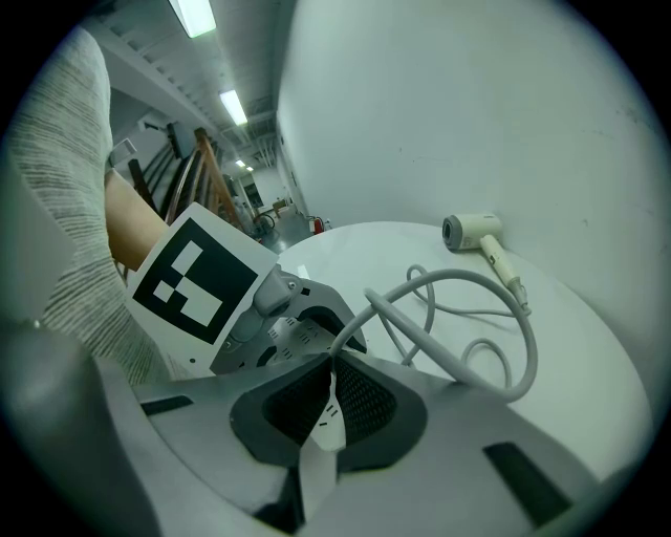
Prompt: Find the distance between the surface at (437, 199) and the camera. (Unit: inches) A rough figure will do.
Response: About 15 inches

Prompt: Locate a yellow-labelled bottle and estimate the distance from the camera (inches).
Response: No yellow-labelled bottle in view

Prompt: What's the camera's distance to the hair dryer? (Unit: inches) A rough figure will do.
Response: About 10 inches

